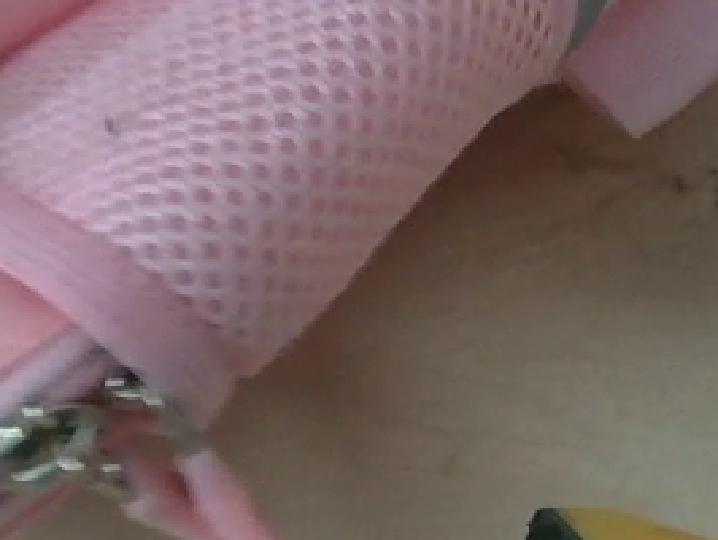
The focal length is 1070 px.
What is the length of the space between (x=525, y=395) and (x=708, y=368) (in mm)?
37

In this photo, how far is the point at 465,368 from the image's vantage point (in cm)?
23.3

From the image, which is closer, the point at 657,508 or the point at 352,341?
the point at 657,508

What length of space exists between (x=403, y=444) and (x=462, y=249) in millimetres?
45

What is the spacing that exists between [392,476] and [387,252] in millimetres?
53

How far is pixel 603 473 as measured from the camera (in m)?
0.205

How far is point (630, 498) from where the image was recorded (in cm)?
20.1

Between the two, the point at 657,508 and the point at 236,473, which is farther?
the point at 236,473

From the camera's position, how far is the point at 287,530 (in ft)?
0.829

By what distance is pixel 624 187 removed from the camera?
0.221m

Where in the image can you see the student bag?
(298, 155)

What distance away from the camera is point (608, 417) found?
208mm

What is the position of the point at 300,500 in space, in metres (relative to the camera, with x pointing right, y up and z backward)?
(-0.014, -0.053, -0.252)

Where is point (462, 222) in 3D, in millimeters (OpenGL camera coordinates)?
(23, 11, -246)

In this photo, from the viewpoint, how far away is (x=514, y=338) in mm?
227

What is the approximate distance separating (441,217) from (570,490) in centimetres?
7.1

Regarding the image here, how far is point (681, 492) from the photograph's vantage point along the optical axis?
0.195 metres
